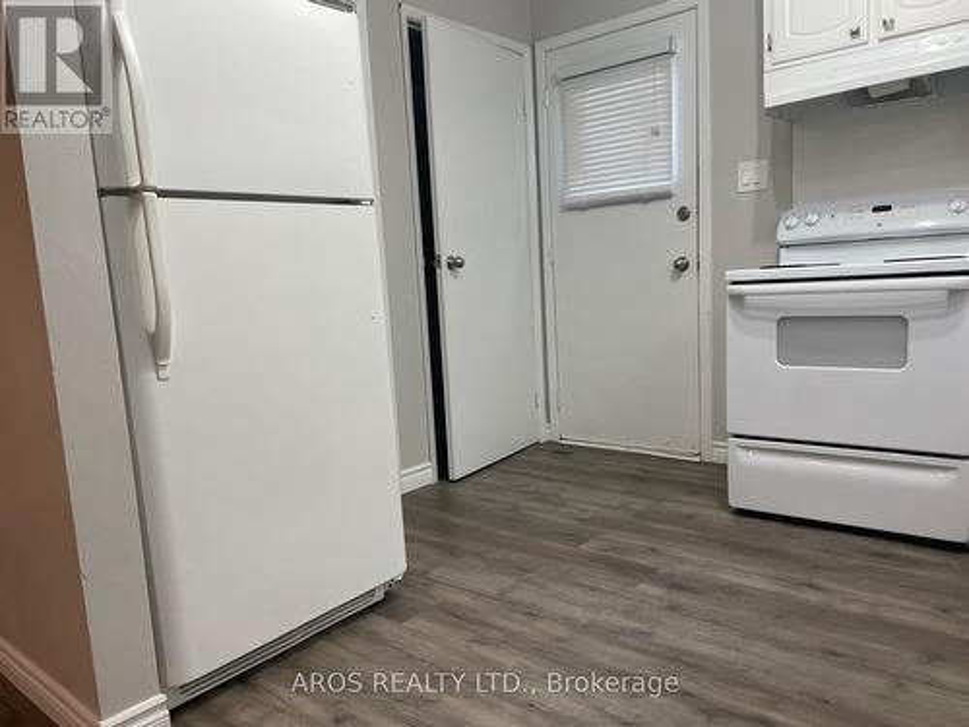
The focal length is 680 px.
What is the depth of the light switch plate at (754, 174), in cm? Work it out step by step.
Edge pixels: (752, 159), (752, 192)
Actual span ~ 13.6 cm
Span in the image = 192 - 159 = 33 px
Depth = focal length * actual span / span in the image = 680 * 13.6 / 33 = 280.2 cm
